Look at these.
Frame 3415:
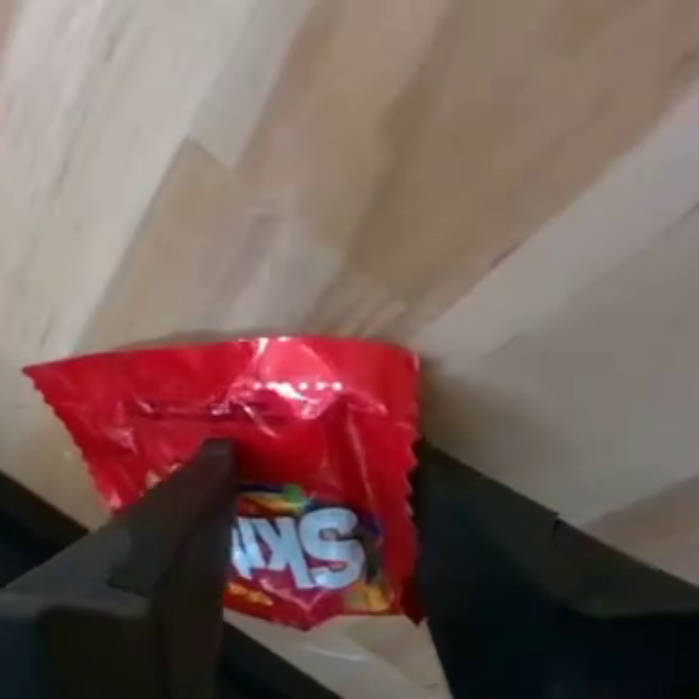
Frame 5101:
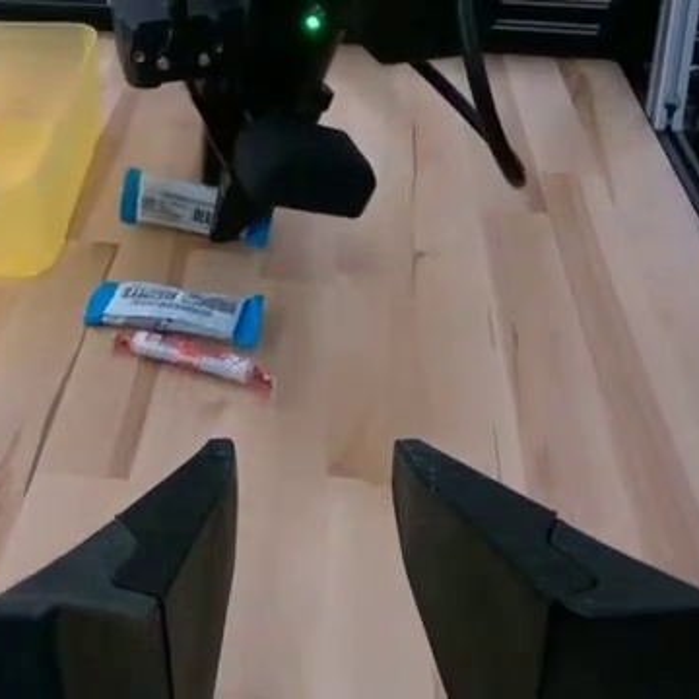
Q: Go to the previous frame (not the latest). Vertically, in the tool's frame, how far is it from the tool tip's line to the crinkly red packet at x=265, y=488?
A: A correction of 0.1 inches down.
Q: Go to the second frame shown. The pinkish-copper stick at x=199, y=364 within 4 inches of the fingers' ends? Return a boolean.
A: false
